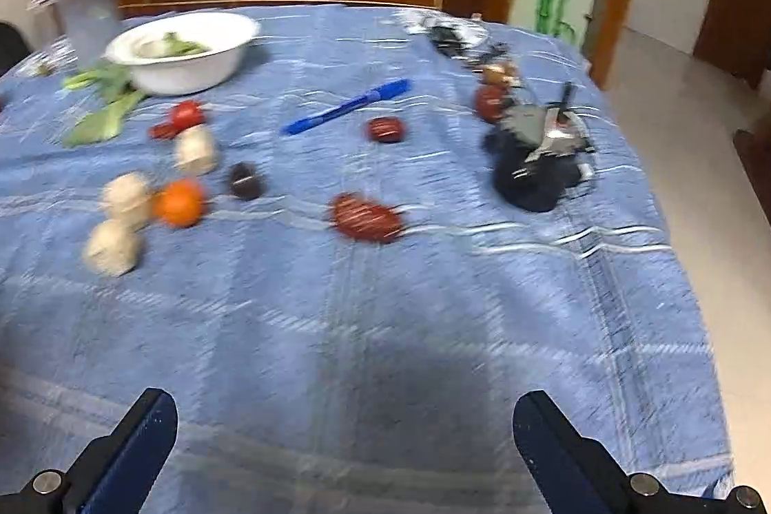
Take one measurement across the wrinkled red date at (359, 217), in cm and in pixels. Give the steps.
Actual span: about 4.4 cm
Opposite edges: (330, 206), (399, 234)
Span in pixels = sqrt((399 - 330)^2 + (234 - 206)^2) = 74 px
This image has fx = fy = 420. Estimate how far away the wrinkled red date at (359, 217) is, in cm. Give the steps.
Distance from the camera = focal length * actual span / span in pixels = 420 * 4.4 / 74 = 25.0 cm
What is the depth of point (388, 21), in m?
0.473
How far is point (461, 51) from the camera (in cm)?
42.1
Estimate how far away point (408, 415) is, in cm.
18.8
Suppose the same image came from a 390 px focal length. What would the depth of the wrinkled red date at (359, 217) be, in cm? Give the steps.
Distance from the camera = focal length * actual span / span in pixels = 390 * 4.4 / 74 = 23.2 cm
